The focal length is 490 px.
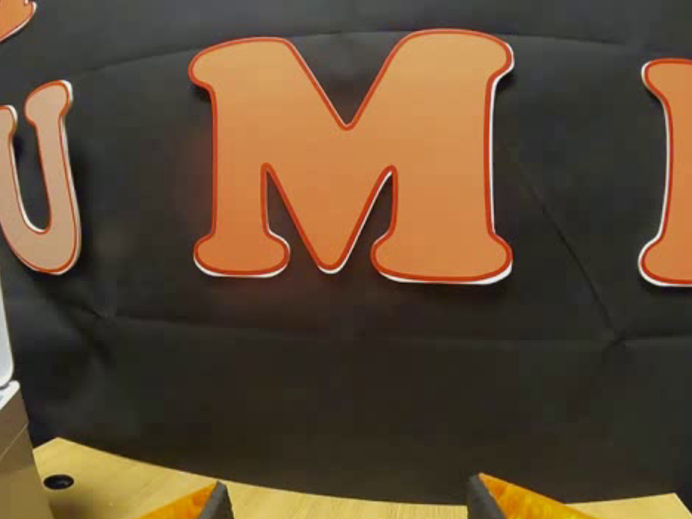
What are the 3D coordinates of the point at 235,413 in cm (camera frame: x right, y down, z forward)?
(-15.1, 23.9, 60.3)

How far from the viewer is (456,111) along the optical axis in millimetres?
467

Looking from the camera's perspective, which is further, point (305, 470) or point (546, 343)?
point (305, 470)

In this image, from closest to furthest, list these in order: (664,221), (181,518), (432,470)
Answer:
(181,518) < (664,221) < (432,470)

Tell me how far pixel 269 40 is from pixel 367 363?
1.481ft

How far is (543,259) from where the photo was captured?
0.48m

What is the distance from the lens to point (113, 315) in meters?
0.61

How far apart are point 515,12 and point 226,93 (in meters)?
0.35

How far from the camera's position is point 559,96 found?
1.460 ft

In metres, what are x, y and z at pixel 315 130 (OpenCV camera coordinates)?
(-0.033, -0.161, 0.501)

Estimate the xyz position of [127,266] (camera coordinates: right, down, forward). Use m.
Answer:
(-0.296, 0.009, 0.591)

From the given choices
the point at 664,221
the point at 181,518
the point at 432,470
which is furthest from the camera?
the point at 432,470

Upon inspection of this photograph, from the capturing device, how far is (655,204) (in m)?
0.44

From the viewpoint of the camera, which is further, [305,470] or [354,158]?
[305,470]

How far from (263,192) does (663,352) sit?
0.53 metres

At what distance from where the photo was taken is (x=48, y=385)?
0.68 metres

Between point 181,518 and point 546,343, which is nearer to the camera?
point 181,518

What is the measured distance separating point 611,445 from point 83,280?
784 millimetres

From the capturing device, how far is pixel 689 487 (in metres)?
0.49

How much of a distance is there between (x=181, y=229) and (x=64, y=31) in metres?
0.44

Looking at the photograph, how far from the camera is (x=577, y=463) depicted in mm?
518

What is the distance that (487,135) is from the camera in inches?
18.28

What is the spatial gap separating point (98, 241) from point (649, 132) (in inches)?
28.24
